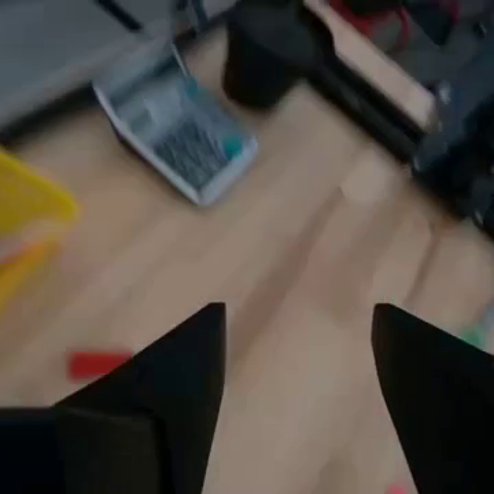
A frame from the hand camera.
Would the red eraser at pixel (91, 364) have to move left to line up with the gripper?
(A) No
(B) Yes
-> A
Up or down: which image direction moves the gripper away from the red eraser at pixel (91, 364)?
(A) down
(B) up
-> B
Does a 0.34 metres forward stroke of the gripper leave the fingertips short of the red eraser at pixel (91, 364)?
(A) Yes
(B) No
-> B
